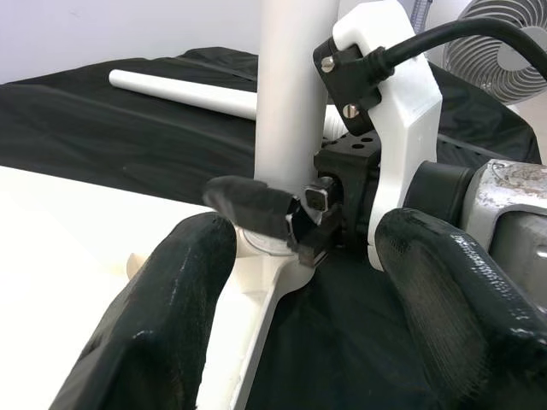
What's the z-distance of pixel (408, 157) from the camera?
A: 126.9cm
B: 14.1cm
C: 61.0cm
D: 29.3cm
B
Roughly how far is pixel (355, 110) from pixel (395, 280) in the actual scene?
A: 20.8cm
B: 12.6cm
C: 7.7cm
C
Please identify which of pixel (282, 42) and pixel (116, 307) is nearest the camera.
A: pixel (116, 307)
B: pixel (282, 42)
A
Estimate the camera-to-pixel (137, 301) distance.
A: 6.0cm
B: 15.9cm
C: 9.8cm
A
